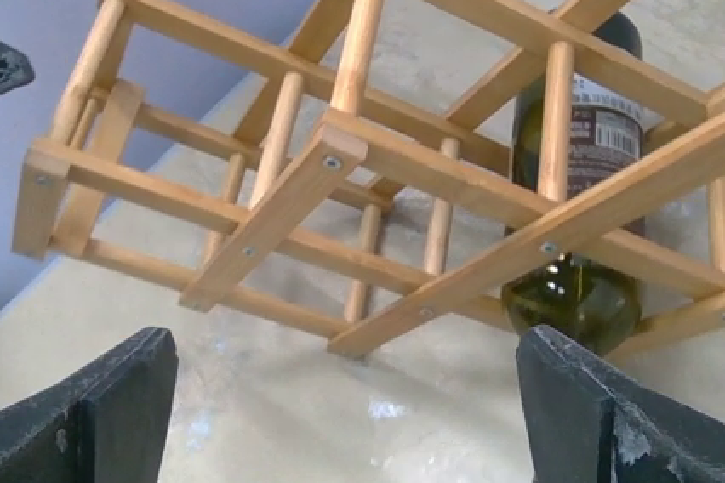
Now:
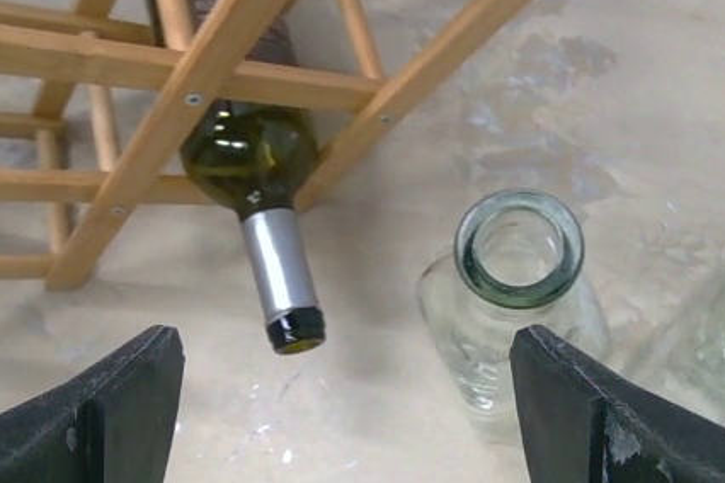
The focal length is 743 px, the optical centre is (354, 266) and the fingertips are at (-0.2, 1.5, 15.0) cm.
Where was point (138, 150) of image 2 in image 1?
[475, 270]
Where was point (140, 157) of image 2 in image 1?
[473, 276]
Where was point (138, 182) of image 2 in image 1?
[460, 295]
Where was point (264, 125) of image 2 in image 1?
[596, 282]
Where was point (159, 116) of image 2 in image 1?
[509, 251]
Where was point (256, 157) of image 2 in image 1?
[575, 307]
